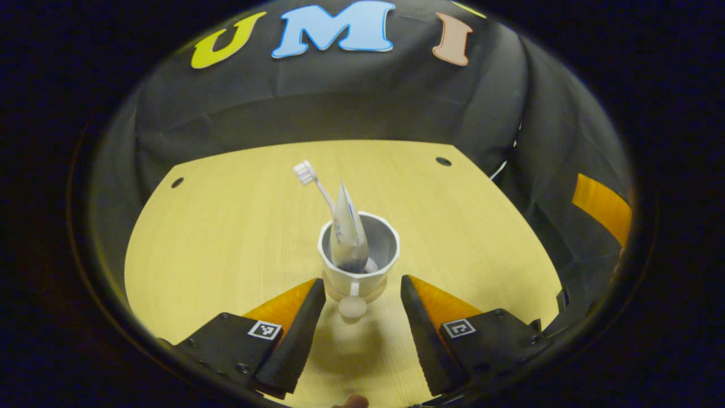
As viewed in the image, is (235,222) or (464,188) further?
(464,188)

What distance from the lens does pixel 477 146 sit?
58.1 cm

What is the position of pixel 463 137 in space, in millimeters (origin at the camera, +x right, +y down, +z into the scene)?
(395, -313, 579)

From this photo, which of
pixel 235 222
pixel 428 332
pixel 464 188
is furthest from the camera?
pixel 464 188

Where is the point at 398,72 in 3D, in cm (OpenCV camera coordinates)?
(10.6, -45.2, 38.0)

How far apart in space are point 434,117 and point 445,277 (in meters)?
0.566

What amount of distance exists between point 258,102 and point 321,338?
2.148 feet

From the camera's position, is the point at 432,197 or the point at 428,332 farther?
the point at 432,197

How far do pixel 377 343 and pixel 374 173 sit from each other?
424 millimetres

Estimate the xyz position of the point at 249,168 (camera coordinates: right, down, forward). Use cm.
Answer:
(-33.7, -13.8, 45.3)

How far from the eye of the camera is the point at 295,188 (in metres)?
0.403

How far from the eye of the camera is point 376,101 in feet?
1.501

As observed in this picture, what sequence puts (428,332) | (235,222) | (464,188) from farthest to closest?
(464,188) > (235,222) > (428,332)

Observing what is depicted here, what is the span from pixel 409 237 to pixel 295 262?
0.714 feet

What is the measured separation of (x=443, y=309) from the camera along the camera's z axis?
0.089m

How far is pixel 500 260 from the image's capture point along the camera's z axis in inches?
11.31

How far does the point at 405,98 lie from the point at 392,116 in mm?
83

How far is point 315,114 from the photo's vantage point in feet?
1.545

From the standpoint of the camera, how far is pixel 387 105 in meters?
0.474

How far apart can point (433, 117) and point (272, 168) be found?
1.816 ft

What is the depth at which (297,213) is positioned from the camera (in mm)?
352

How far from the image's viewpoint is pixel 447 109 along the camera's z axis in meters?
0.499
